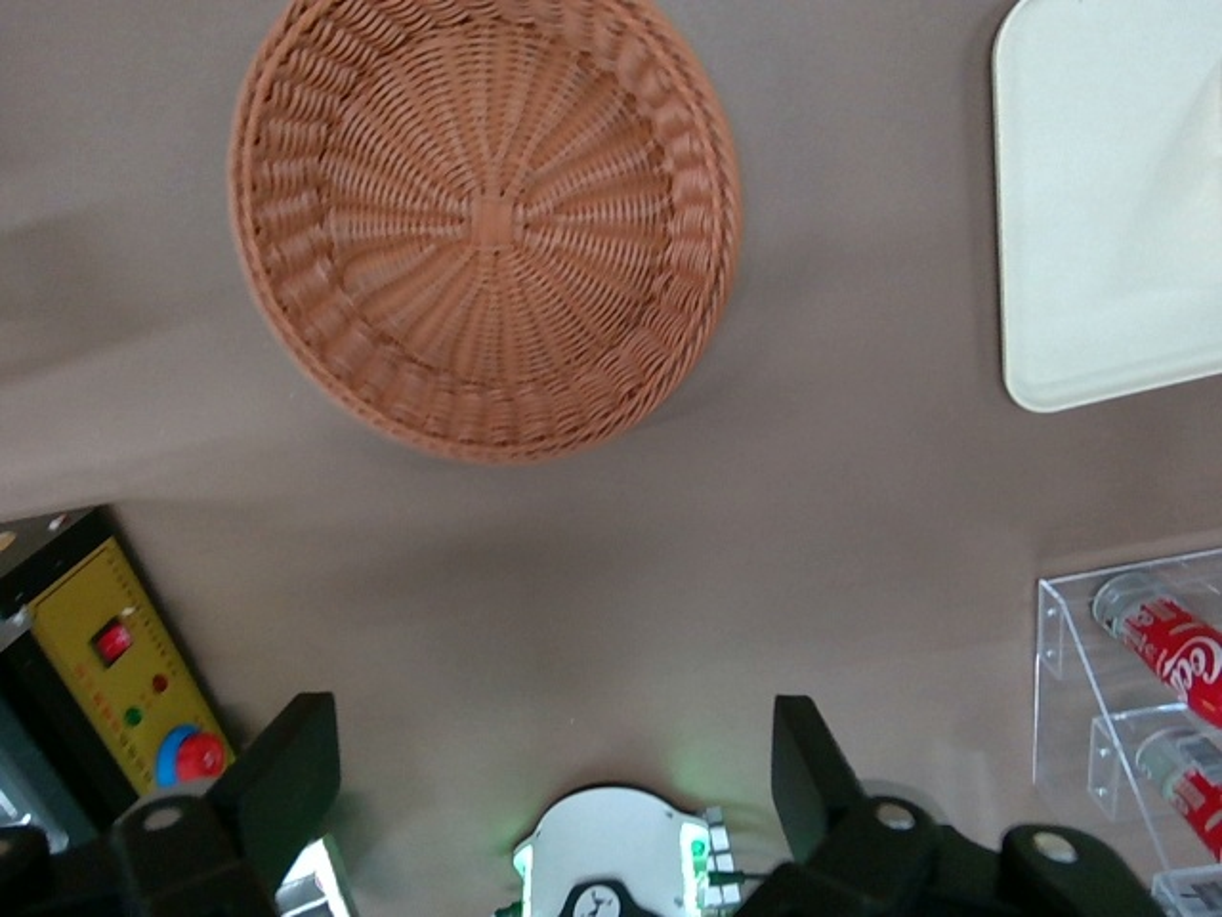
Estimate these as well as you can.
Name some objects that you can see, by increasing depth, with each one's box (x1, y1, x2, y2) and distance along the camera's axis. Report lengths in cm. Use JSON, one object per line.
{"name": "white plastic tray", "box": [995, 0, 1222, 411], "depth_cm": 44.8}
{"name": "brown wicker basket", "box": [231, 0, 741, 462], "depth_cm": 46.2}
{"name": "yellow black control box", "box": [0, 508, 233, 823], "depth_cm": 50.9}
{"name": "red Coca-Cola bottle", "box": [1092, 573, 1222, 728], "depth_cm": 55.7}

